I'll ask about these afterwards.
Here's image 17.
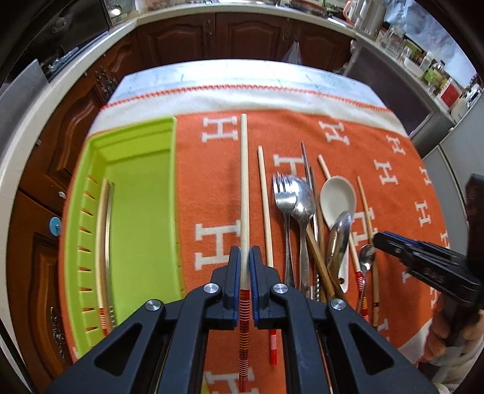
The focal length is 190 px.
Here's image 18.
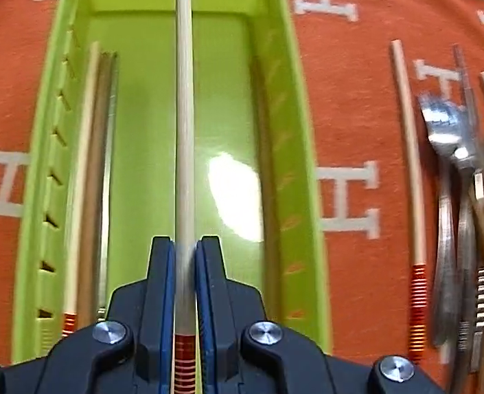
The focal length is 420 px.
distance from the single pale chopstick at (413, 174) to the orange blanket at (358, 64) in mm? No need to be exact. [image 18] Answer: approximately 79 mm
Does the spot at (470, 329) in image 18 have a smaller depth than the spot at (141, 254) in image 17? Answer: no
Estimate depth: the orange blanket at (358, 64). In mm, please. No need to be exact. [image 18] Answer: approximately 255 mm
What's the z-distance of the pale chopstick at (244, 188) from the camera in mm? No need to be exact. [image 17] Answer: approximately 142 mm
